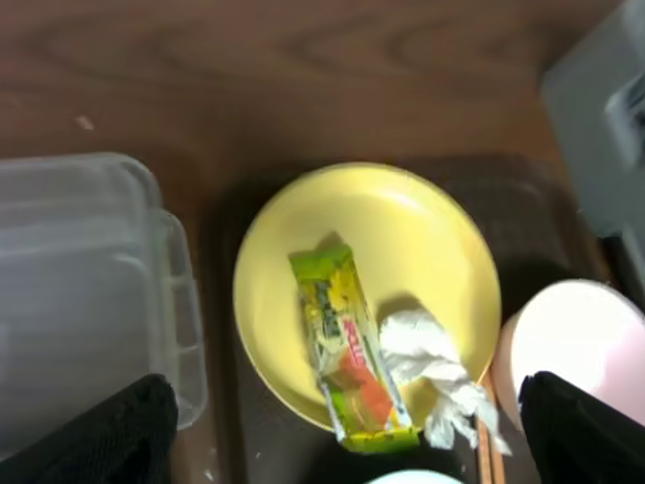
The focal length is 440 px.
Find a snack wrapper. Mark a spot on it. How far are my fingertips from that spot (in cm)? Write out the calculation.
Where the fingertips would meet: at (342, 397), depth ≈ 9.5 cm
Snack wrapper: at (374, 429), depth ≈ 26.1 cm
Ahead = object depth - fingertip depth = 26.1 - 9.5 = 16.6 cm
Right of the fingertips ≈ 1.8 cm
Down from the fingertips ≈ 7.8 cm
Straight-line distance = √(ahead² + right² + down²) = √(16.6² + 1.8² + 7.8²) = 18.4 cm
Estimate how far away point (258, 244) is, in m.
0.289
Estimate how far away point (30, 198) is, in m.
0.219
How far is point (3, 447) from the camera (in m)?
0.237
